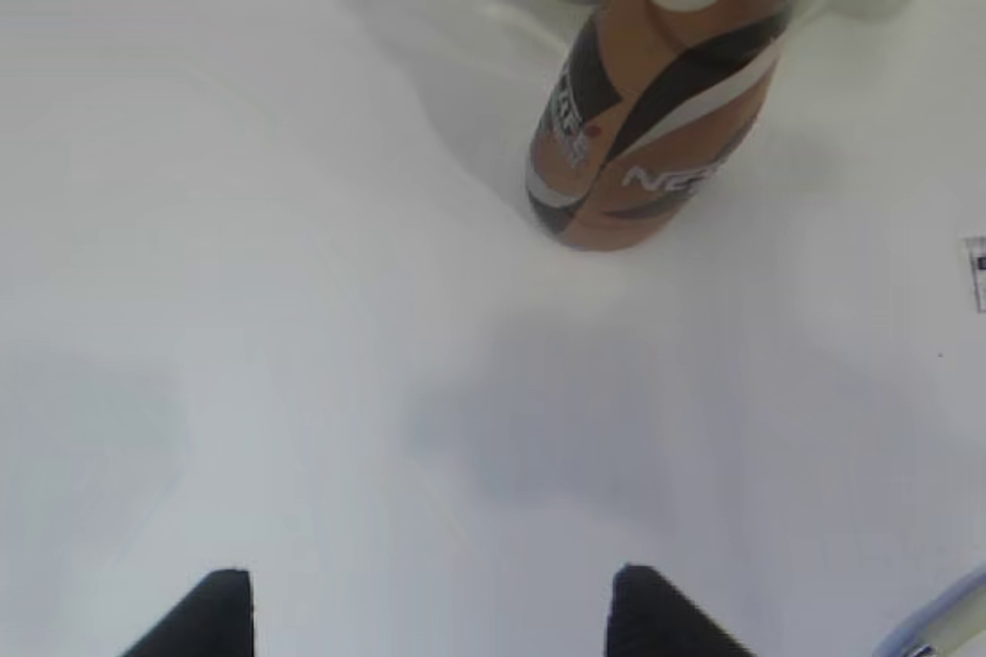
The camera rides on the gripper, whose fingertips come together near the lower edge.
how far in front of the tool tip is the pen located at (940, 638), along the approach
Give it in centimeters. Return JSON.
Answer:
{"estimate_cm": 15.1}
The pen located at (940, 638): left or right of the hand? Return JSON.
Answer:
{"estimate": "right"}
